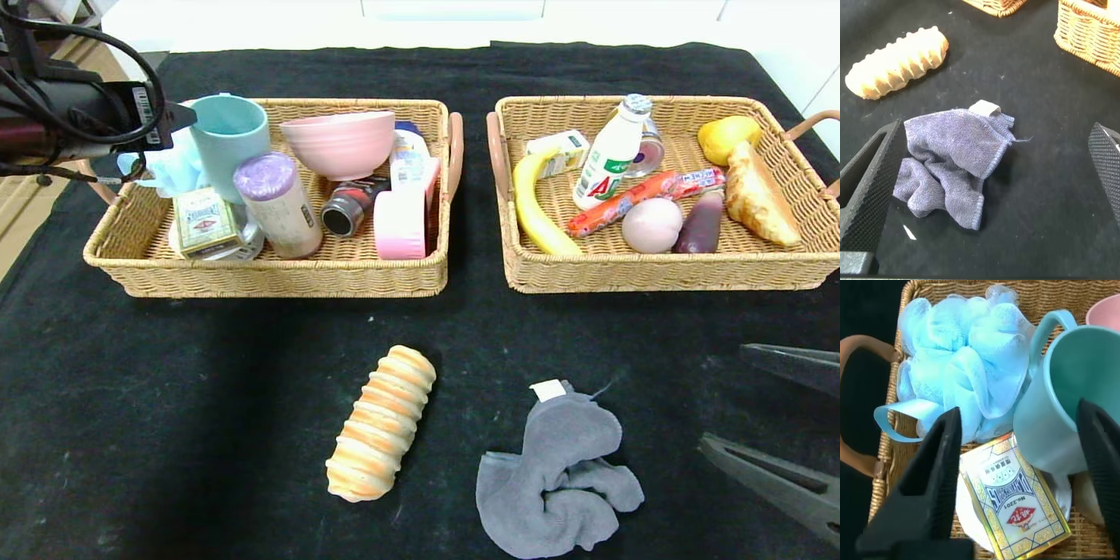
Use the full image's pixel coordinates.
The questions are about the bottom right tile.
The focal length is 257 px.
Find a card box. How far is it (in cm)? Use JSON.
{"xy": [1014, 498], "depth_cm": 20.8}
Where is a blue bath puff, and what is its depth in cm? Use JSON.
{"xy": [955, 351], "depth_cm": 20.3}
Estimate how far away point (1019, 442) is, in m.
0.20
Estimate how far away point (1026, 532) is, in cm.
20.1
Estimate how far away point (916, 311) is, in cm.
21.7
